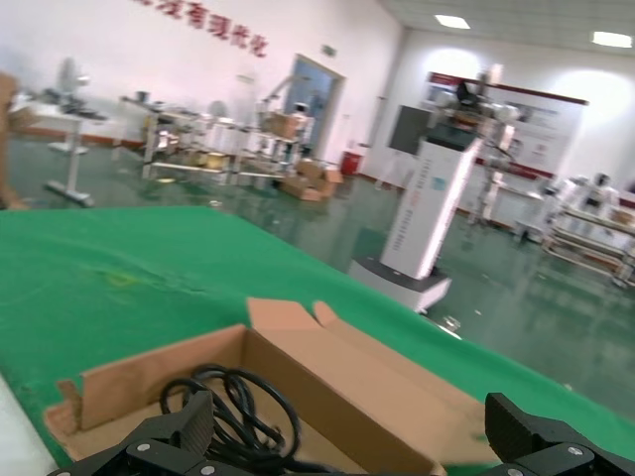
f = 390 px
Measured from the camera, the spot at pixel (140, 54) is 429.6 centimeters away.
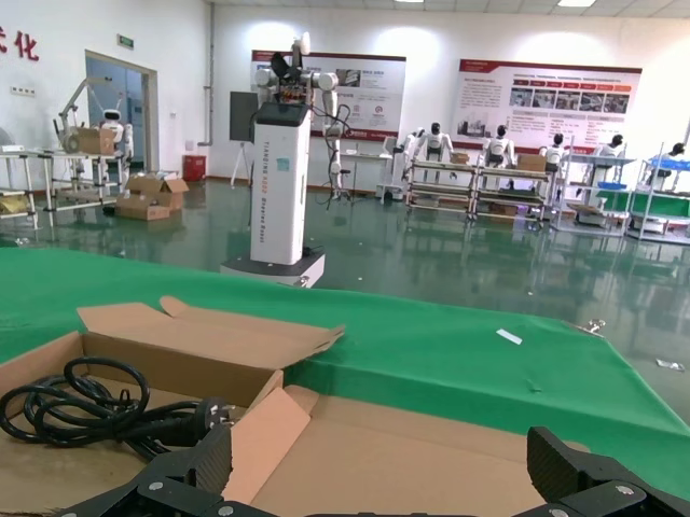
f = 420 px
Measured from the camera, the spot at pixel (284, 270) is 254.2 centimeters away.
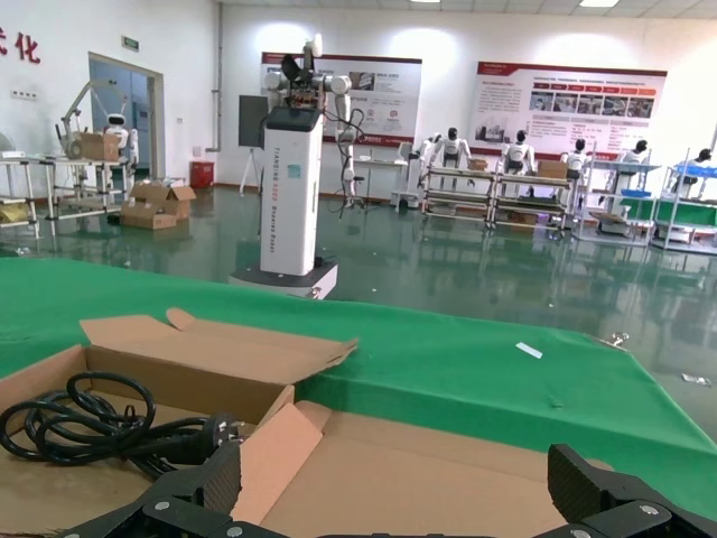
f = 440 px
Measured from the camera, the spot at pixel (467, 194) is 606.2 centimeters away.
